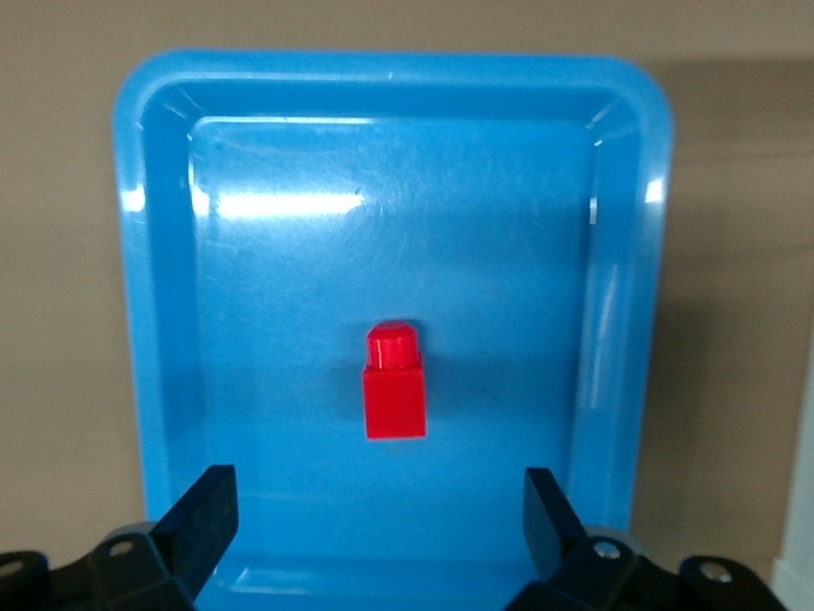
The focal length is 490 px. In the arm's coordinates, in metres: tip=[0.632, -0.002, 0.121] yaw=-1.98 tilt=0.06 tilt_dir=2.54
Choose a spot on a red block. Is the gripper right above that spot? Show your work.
Red block: at (394, 372)
Spot straight below the gripper: (392, 408)
Gap right in the image ≈ 0.001 m
Gap up in the image ≈ 0.019 m
Image right, in the arm's axes = (cos(yaw), sin(yaw)) = (cos(-1.98), sin(-1.98)) = (-0.398, -0.917)
Image up, in the arm's axes = (-sin(yaw), cos(yaw)) = (0.917, -0.398)
Move = gap right × image right + gap up × image up = 0.001 × (-0.398, -0.917) + 0.019 × (0.917, -0.398) = (0.017, -0.008) m
Target = tip + move = (0.632, -0.002) + (0.017, -0.008) = (0.649, -0.010) m
Length of the move = √(0.017² + (-0.008)²) = 0.019 m
Lined up (within 0.02 m)? 0.019 < 0.02, so yes
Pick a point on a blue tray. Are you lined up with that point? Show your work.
Blue tray: at (314, 197)
Spot straight below the gripper: (392, 408)
Gap right in the image ≈ -0.040 m
Gap up in the image ≈ 0.108 m
Image right, in the arm's axes = (cos(yaw), sin(yaw)) = (cos(-1.98), sin(-1.98)) = (-0.398, -0.917)
Image up, in the arm's axes = (-sin(yaw), cos(yaw)) = (0.917, -0.398)
Move = gap right × image right + gap up × image up = -0.040 × (-0.398, -0.917) + 0.108 × (0.917, -0.398) = (0.115, -0.006) m
Target = tip + move = (0.632, -0.002) + (0.115, -0.006) = (0.747, -0.008) m
Length of the move = √(0.115² + (-0.006)²) = 0.115 m
Lined up (within 0.02 m)? 0.115 ≥ 0.02, so no
